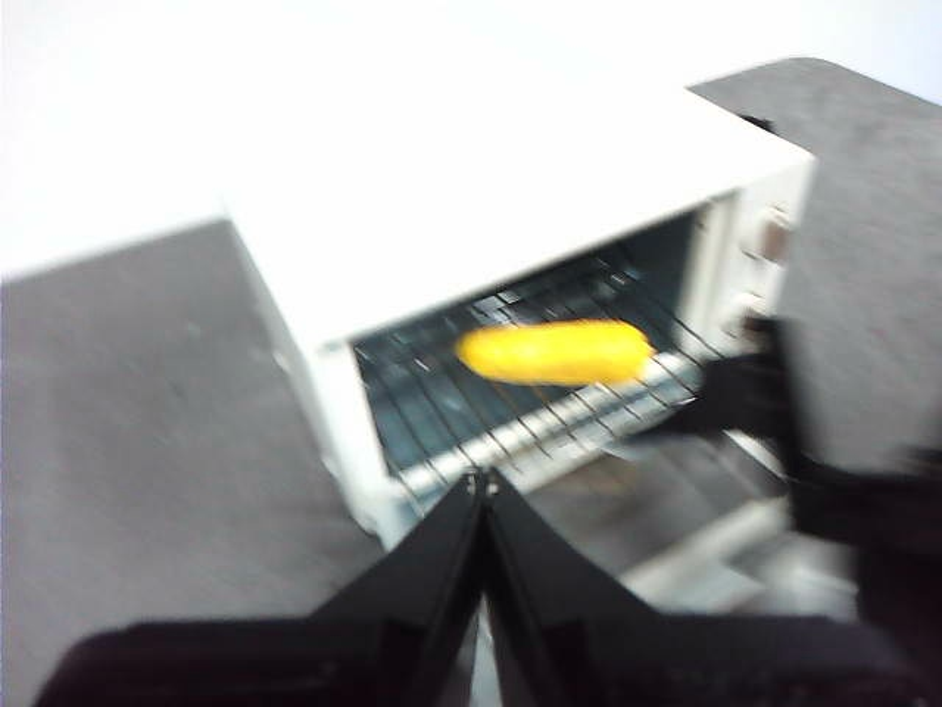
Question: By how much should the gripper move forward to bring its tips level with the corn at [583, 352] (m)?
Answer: 0.323

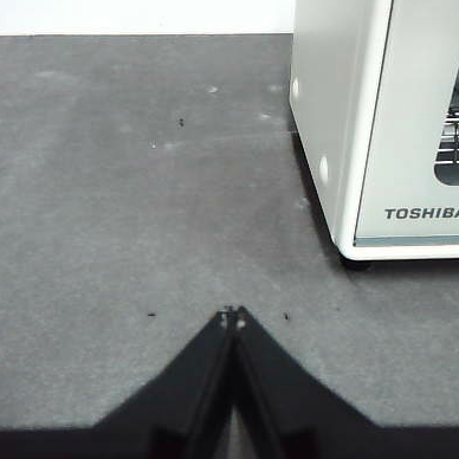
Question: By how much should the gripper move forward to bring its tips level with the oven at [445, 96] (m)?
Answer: 0.129

